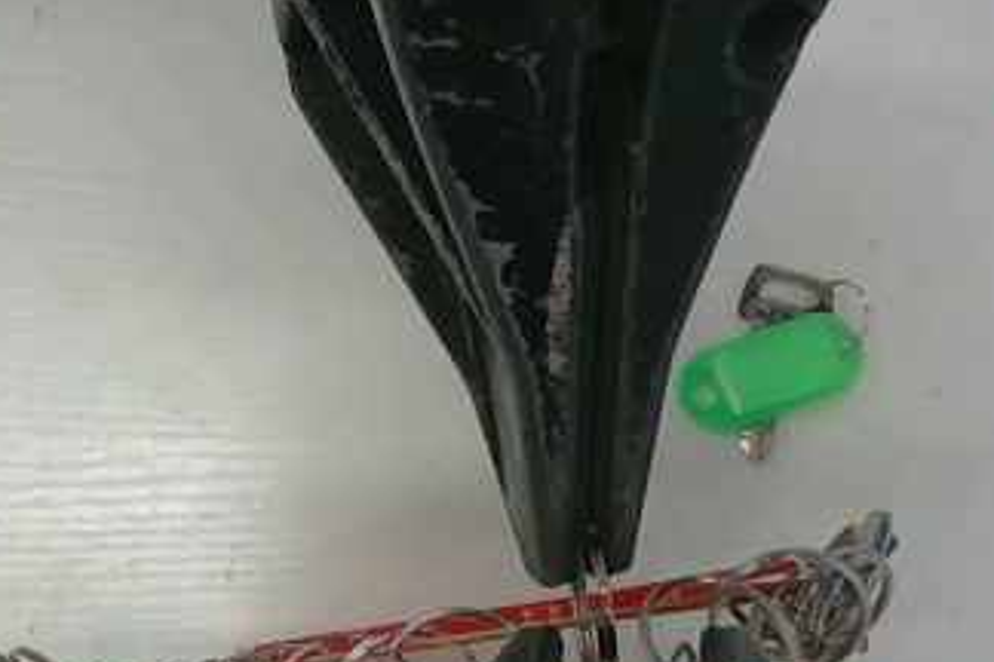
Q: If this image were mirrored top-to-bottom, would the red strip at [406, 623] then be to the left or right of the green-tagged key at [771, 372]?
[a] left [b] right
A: a
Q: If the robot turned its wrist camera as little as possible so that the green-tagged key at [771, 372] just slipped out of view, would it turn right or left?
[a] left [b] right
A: a
